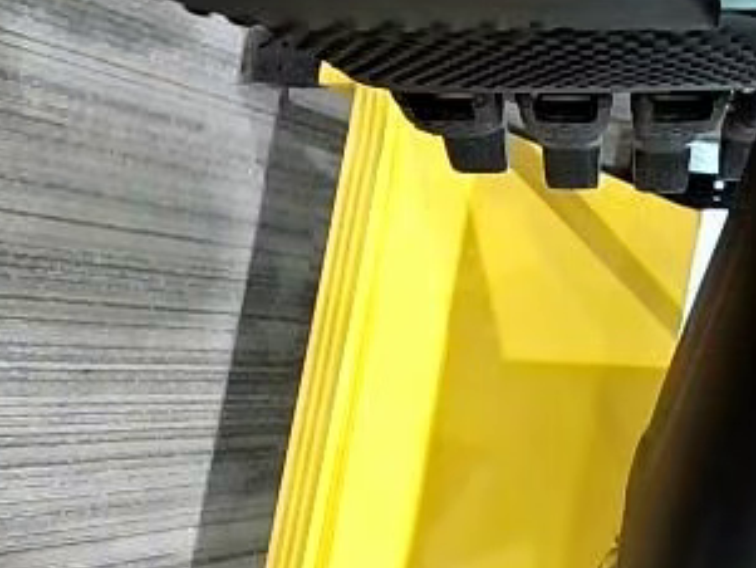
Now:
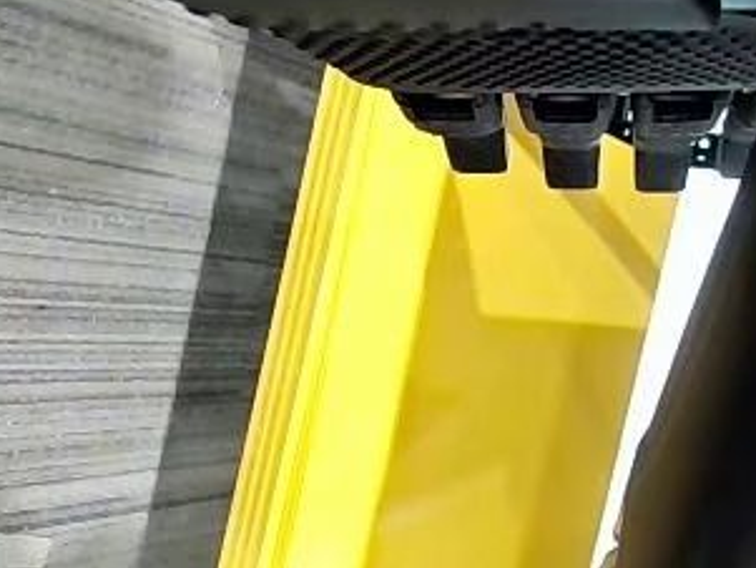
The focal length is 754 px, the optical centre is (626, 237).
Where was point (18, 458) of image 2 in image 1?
[66, 518]
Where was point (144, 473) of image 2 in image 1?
[185, 530]
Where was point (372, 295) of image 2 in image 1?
[397, 344]
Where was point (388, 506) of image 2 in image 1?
[418, 553]
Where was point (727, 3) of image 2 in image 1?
on the gripper
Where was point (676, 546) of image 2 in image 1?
on the gripper
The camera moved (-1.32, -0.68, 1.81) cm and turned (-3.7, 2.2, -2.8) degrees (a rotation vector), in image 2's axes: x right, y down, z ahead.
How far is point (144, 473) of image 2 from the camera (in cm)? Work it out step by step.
Match in image 1: (185, 530)
Lens distortion: small
Without the rotation = (185, 530) rotated by (3.7, -2.2, 2.8) degrees = (143, 459)
Shift in y = 459 - 473 = -14 px
Pixels from centre = 459 - 237 = 222 px
Depth = (focal length * move down - pixels from centre * move ahead) / shift = (754 * (-0.68) - 222 * 1.81) / (-14) = (-512.72 - 401.82) / (-14) = -914.54 / (-14) = 65.3 cm
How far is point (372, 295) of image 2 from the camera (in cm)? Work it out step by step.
Match in image 1: (397, 344)
Lens distortion: small
Without the rotation = (397, 344) rotated by (3.7, -2.2, 2.8) degrees = (363, 284)
Shift in y = 284 - 295 = -11 px
Pixels from centre = 284 - 237 = 47 px
Depth = (focal length * move down - pixels from centre * move ahead) / shift = (754 * (-0.68) - 47 * 1.81) / (-11) = (-512.72 - 85.07) / (-11) = -597.79 / (-11) = 54.3 cm
